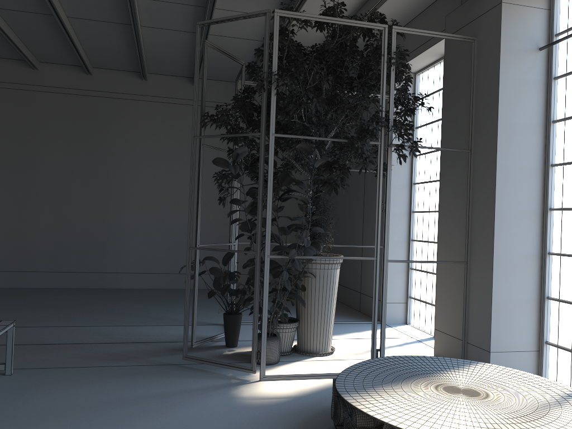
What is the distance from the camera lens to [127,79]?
986 centimetres

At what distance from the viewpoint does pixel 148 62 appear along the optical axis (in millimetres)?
9238

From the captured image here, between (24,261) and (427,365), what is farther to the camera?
(24,261)

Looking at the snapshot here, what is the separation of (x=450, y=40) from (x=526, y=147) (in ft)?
5.22

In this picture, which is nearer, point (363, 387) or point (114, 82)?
point (363, 387)

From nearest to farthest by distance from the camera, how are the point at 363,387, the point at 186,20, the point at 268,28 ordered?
the point at 363,387 < the point at 268,28 < the point at 186,20

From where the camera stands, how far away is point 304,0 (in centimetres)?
613

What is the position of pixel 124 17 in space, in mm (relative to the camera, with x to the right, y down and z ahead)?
(-2347, -2858, 7191)

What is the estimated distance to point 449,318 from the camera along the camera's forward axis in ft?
17.4

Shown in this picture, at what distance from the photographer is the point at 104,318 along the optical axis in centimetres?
698

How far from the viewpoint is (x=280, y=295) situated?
16.1 feet

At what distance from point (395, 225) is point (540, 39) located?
3.29 metres

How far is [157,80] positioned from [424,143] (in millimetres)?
5658

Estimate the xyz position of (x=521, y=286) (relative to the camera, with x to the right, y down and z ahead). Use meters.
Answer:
(2.24, 0.68, 4.72)

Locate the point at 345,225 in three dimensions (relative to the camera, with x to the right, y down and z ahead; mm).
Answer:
(1096, 211, 9127)

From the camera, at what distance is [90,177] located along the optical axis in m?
9.68

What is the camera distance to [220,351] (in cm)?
546

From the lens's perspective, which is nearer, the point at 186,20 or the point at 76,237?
the point at 186,20

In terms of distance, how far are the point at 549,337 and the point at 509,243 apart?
0.97m

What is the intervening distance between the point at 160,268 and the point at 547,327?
7.28 meters

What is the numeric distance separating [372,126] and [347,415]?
2595 mm

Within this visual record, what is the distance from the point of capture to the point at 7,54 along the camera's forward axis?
910 cm

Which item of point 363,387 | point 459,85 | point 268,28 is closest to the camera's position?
point 363,387
